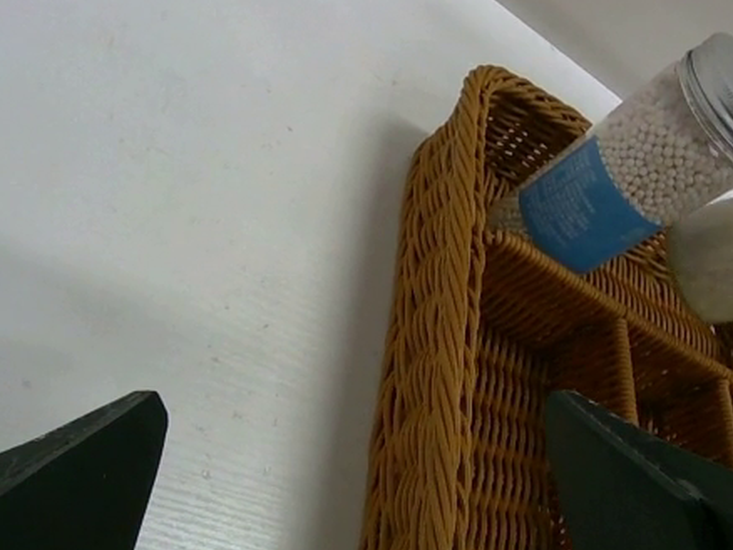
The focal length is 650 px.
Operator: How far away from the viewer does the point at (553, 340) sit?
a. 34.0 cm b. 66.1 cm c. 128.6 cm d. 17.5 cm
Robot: a. 34.0 cm
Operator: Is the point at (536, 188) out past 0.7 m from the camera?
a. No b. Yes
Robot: a. No
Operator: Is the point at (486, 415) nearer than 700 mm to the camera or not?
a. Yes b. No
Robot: a. Yes
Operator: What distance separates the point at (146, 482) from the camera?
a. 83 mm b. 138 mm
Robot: b. 138 mm
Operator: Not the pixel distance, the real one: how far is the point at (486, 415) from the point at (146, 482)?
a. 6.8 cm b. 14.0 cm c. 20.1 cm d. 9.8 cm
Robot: c. 20.1 cm
